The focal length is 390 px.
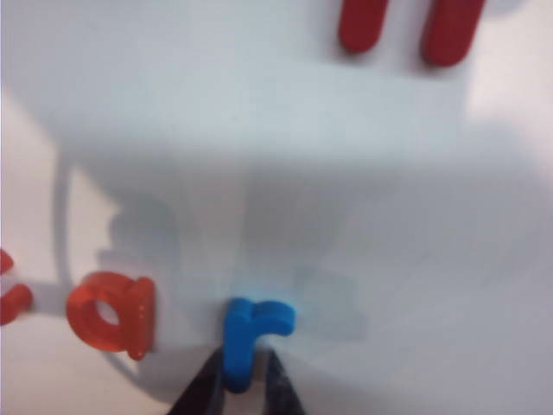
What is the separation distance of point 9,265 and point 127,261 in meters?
0.032

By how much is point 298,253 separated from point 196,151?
0.100 feet

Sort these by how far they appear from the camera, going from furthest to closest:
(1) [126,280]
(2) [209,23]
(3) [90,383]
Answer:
(3) [90,383] > (1) [126,280] > (2) [209,23]

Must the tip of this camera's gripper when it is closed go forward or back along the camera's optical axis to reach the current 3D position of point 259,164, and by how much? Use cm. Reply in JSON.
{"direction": "back", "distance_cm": 1.8}

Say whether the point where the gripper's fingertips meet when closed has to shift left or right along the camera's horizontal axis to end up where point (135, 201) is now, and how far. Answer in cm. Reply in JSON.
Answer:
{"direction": "left", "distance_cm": 2.3}

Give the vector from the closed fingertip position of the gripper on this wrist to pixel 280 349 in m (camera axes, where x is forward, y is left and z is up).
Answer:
(0.002, -0.009, 0.001)

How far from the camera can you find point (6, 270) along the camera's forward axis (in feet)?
0.322

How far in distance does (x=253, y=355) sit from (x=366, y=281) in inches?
1.43

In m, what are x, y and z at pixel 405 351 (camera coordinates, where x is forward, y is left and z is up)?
(0.092, -0.029, -0.034)

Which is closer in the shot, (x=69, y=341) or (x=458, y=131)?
(x=458, y=131)

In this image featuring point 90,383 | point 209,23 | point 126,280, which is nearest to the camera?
point 209,23

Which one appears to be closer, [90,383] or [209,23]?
[209,23]

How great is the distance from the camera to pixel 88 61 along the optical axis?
0.074m

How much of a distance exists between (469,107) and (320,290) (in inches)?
1.88

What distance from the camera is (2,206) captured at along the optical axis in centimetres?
9.2

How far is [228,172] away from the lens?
0.079 metres

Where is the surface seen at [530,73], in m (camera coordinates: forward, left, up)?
(0.064, -0.041, 0.022)

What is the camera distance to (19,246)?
0.316 feet

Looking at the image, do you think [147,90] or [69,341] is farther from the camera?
[69,341]

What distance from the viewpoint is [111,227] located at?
0.090 metres

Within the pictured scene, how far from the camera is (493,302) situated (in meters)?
0.083

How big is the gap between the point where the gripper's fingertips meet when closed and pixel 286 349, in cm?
1.0

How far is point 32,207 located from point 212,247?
4.3cm

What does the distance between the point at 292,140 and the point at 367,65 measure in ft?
0.061

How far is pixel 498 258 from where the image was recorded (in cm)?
7.9

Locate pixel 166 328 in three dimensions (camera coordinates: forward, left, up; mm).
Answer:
(101, 29, -31)

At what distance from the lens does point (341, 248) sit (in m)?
0.083
